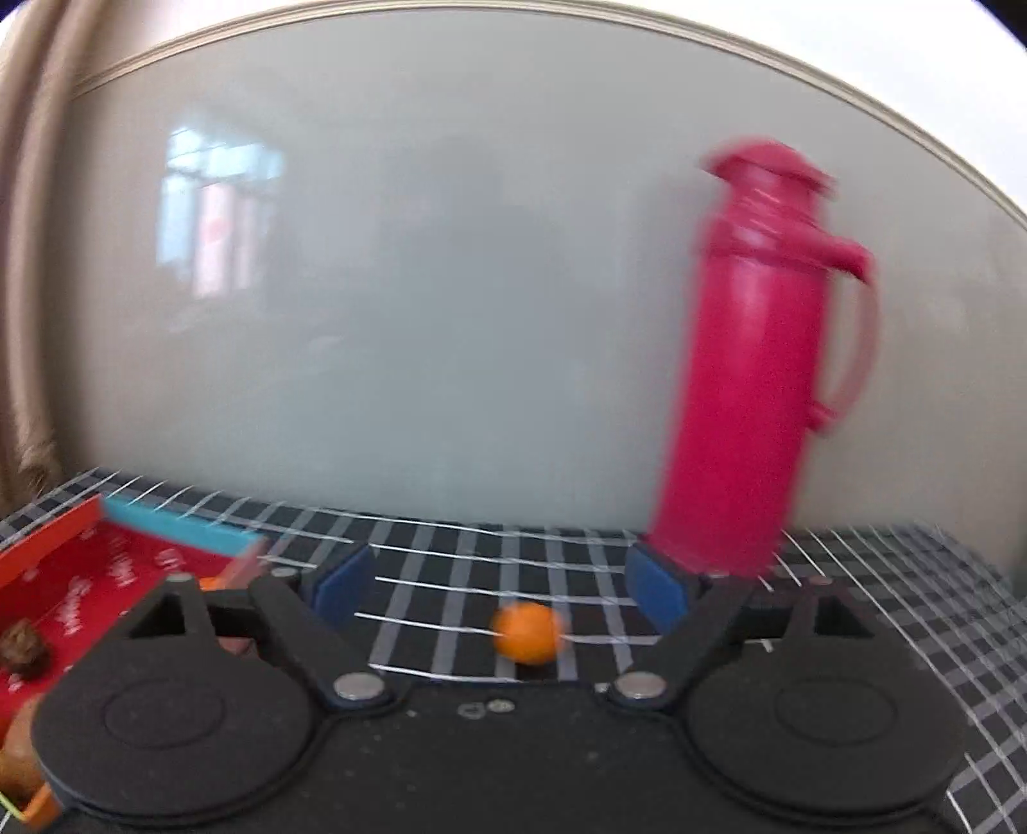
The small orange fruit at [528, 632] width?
0.041 m

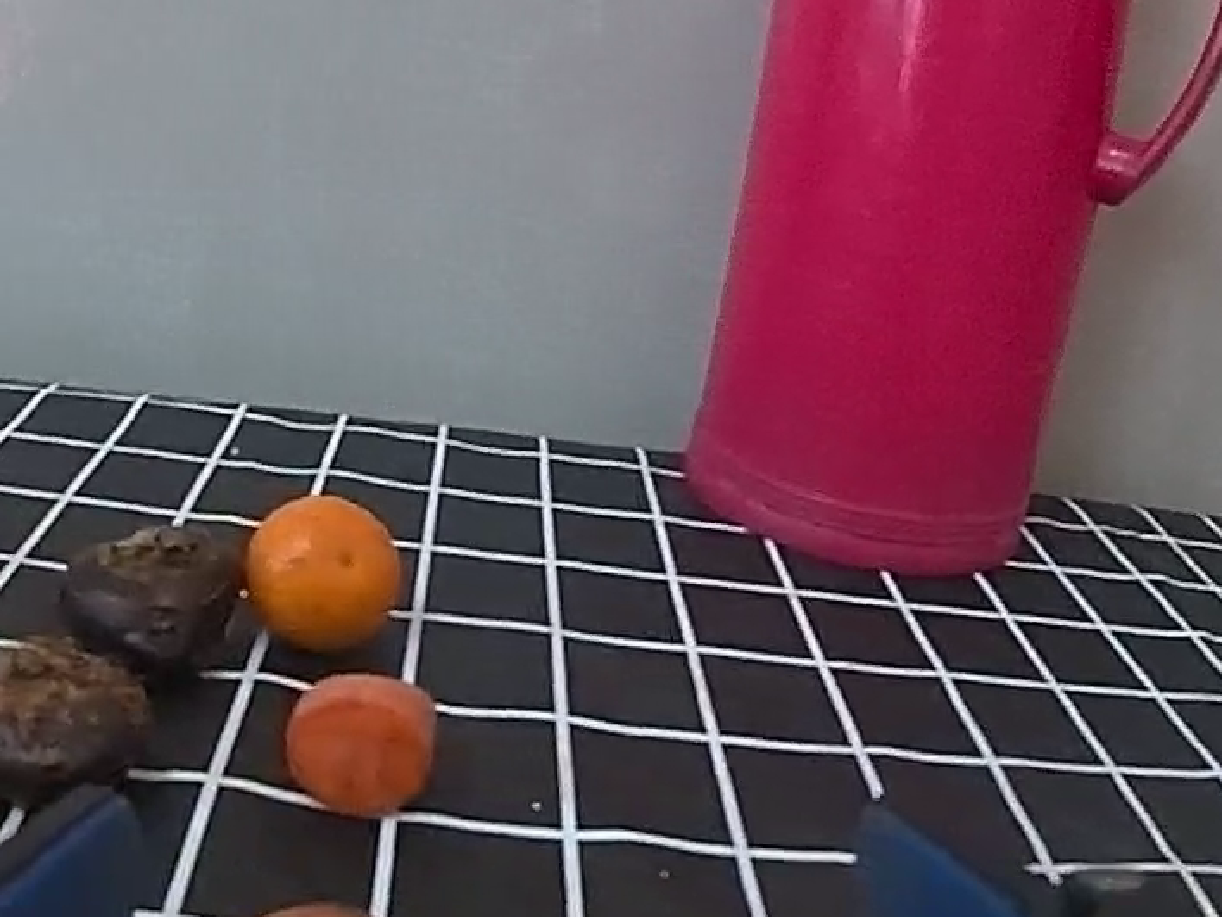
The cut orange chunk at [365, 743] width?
0.032 m

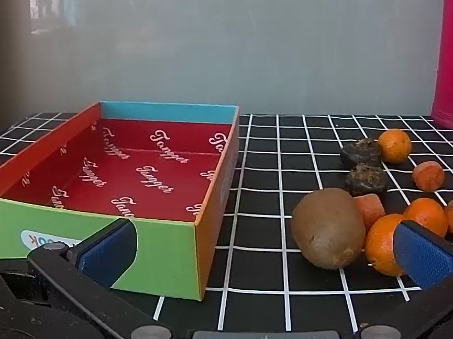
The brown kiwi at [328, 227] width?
0.046 m

